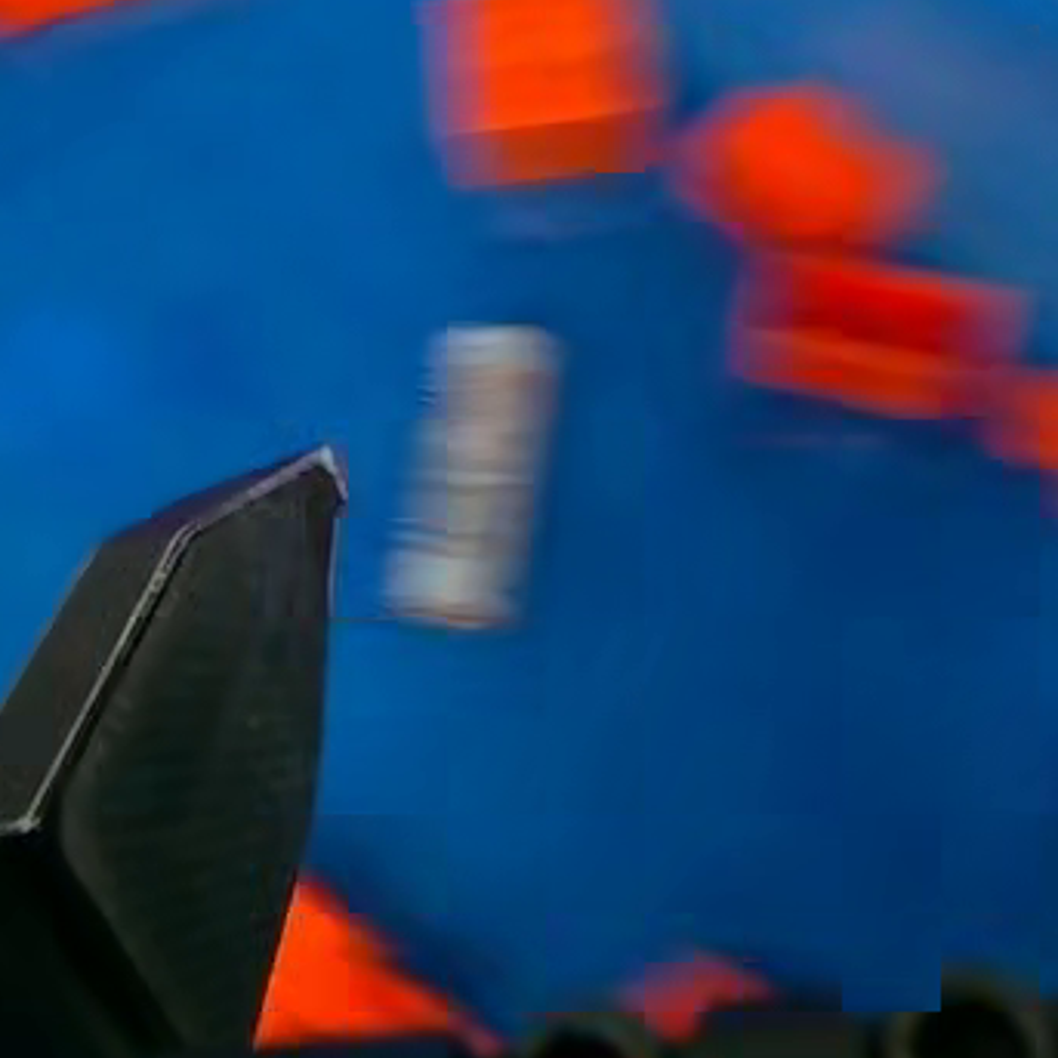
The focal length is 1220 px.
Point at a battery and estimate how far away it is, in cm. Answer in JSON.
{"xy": [473, 473], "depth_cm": 18.2}
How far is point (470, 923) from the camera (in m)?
0.158
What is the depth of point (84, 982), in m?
0.065
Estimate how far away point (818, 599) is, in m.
0.179
